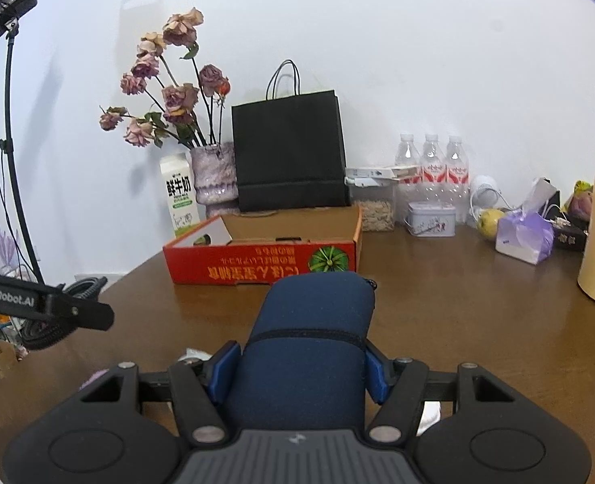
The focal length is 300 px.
depth at the point at (187,87):
566 mm
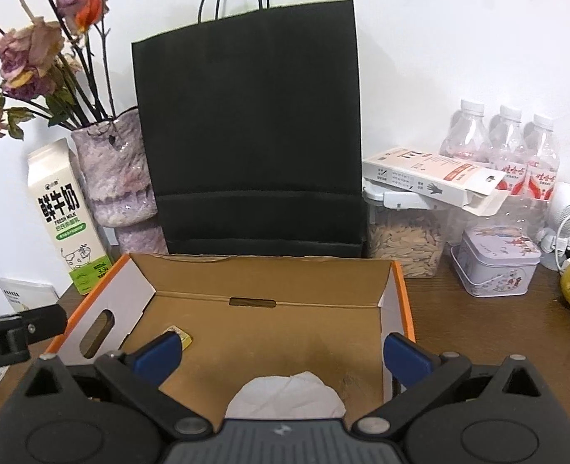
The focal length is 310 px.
depth at the point at (471,130):
341 mm
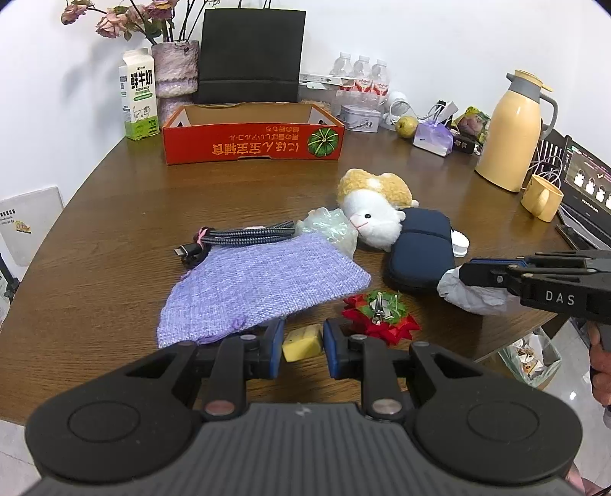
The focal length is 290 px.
depth at the point at (391,468):
40 mm
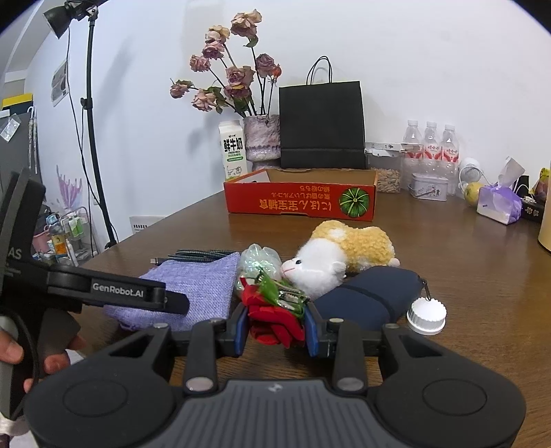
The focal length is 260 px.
depth at the point at (365,317):
178 mm
